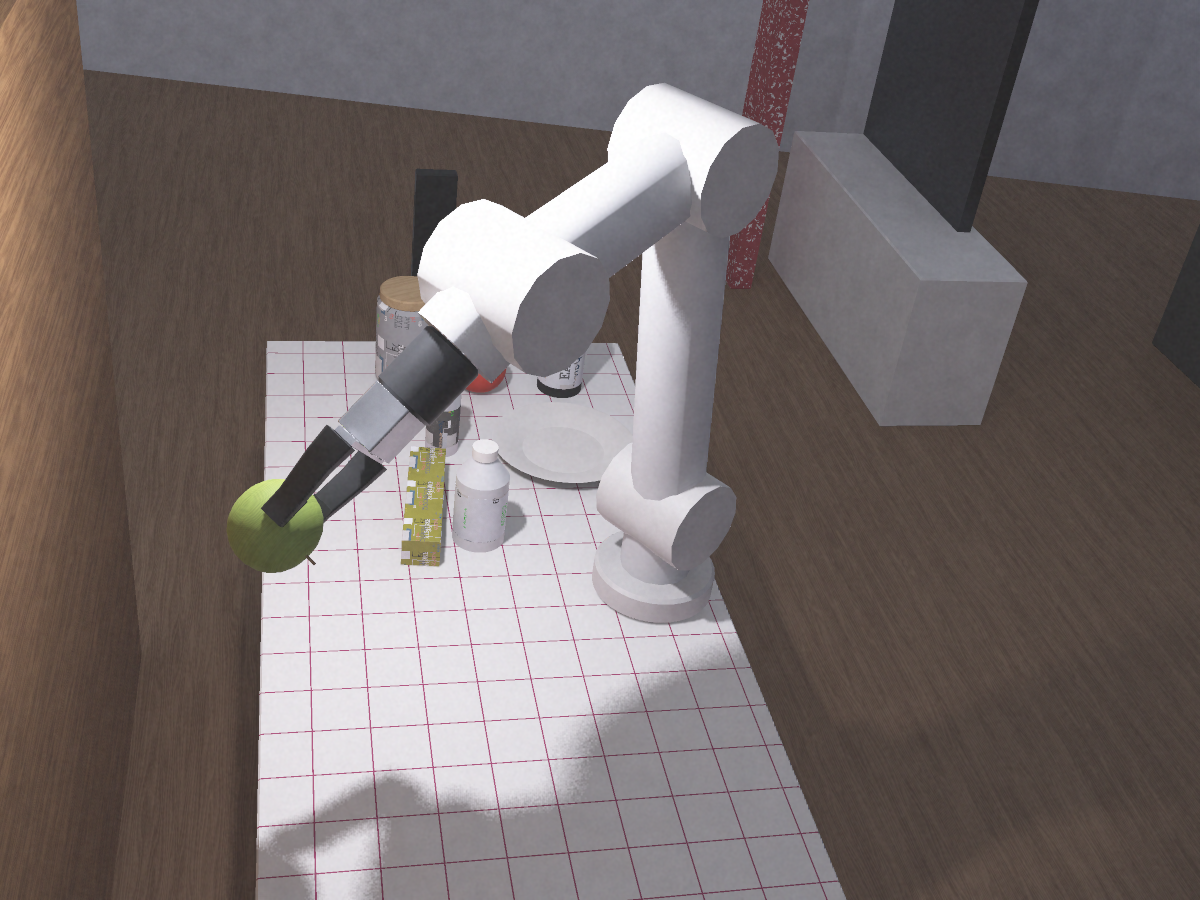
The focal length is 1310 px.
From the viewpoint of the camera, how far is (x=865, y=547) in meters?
2.717

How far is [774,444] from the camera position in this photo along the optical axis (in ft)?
9.864

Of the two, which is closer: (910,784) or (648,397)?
(648,397)

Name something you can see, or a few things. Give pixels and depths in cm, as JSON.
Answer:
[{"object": "bottle", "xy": [481, 499], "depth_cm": 152.3}]

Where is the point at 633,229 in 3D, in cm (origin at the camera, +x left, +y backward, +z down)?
(-2.9, -111.7, -18.8)

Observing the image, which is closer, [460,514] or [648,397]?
[648,397]

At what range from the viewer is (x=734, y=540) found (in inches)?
105.65

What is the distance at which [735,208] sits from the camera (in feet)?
3.952

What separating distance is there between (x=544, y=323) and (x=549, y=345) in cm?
2.4

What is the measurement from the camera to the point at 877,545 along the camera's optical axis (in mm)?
2728

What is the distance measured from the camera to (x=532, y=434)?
5.861ft

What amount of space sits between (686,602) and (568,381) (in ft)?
1.598

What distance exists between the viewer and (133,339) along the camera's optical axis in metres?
3.055

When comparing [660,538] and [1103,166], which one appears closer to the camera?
[660,538]

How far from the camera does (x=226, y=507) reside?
2576 mm

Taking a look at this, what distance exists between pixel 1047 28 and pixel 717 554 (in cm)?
267.9

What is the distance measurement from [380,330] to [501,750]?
2.331 ft

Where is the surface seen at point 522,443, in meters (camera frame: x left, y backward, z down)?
(0.104, -1.765, -0.009)
